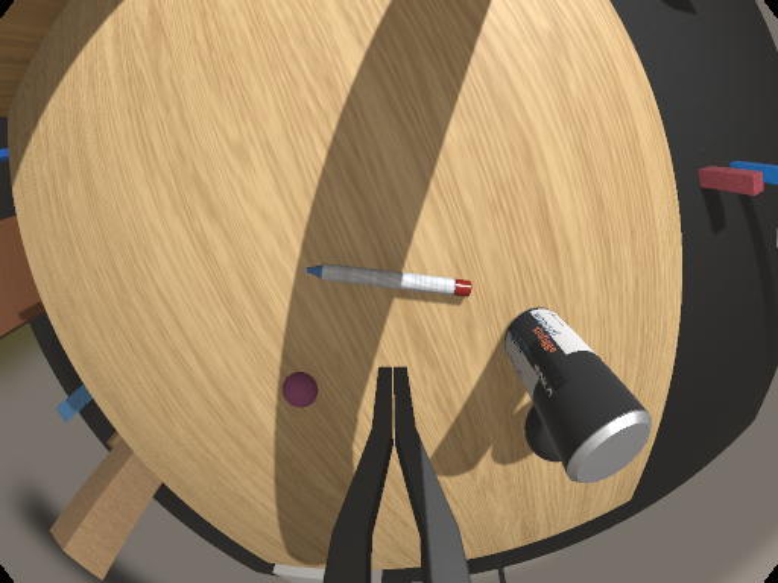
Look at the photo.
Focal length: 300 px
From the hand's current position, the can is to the right.
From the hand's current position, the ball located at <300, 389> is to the left.
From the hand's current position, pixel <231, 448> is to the left.
